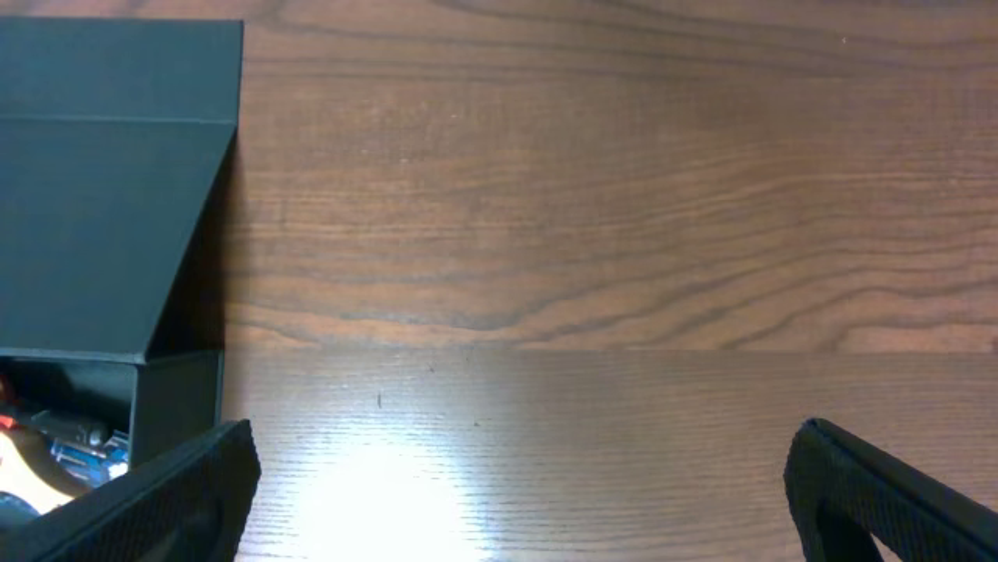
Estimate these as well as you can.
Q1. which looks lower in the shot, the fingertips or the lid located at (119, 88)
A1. the fingertips

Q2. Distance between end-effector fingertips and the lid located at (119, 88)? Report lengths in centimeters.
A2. 44.1 centimetres

